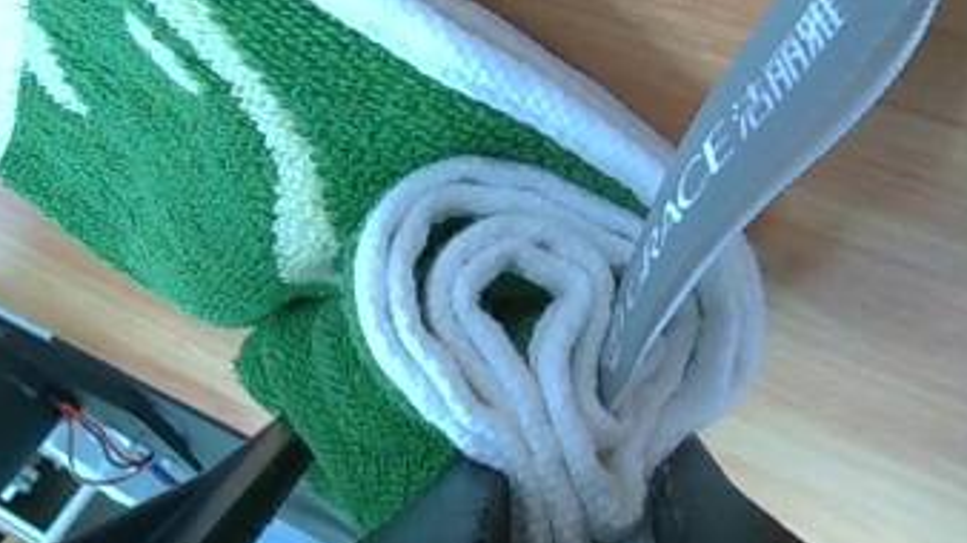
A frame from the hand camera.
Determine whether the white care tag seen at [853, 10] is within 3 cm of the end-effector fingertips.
No.
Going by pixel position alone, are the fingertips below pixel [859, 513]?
No.
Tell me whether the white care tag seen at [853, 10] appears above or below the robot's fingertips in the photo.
Above.
